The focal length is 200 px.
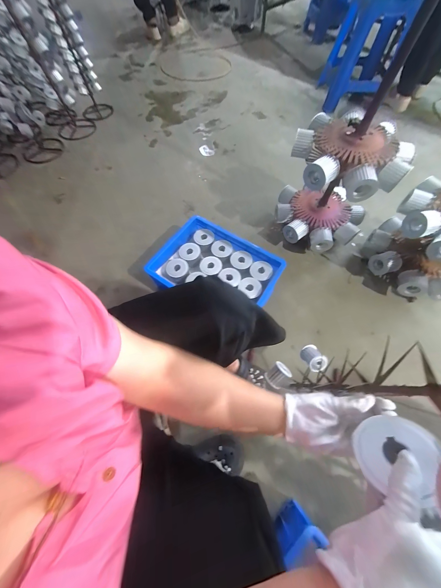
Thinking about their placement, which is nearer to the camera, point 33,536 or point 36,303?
point 36,303

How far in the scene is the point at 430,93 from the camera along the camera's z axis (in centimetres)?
123.6

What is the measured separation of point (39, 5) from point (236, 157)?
1106mm

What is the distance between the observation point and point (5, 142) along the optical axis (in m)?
1.17

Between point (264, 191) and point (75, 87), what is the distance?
3.972 feet

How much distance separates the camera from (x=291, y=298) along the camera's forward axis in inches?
30.63

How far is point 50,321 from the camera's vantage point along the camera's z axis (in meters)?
0.15

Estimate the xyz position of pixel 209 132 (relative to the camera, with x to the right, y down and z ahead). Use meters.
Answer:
(-0.067, -0.987, 1.236)

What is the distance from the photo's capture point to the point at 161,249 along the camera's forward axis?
0.72 metres

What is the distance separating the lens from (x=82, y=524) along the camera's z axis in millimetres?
183

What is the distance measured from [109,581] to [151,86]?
2353 millimetres

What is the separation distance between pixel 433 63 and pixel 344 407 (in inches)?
70.59

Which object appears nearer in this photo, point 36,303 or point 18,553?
point 36,303

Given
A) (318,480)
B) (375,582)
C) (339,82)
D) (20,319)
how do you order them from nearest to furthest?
(20,319) → (375,582) → (318,480) → (339,82)

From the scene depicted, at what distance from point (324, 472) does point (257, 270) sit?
608 millimetres

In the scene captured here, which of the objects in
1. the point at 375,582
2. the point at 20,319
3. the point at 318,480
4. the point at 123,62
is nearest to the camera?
the point at 20,319

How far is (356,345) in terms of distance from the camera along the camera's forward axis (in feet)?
2.26

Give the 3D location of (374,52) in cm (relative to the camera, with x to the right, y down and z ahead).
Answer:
(88.6, -139.0, 116.4)

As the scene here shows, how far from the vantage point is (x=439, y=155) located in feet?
3.83

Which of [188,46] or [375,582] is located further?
[188,46]

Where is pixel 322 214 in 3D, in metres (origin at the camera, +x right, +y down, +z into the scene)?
(0.387, -0.301, 0.768)

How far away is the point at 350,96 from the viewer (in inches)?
54.10

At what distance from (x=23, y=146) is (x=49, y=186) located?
325 millimetres
